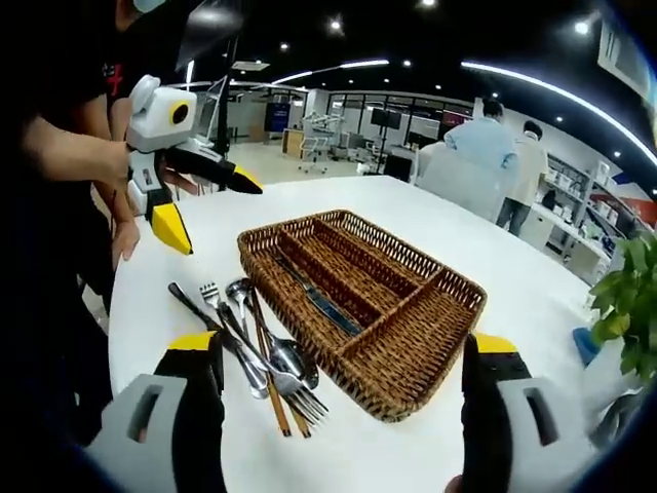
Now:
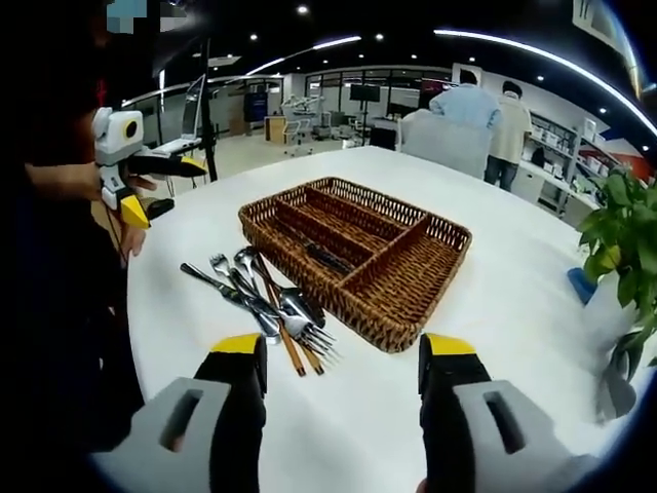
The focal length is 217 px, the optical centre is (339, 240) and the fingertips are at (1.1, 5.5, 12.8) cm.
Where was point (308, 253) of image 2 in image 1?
[308, 298]
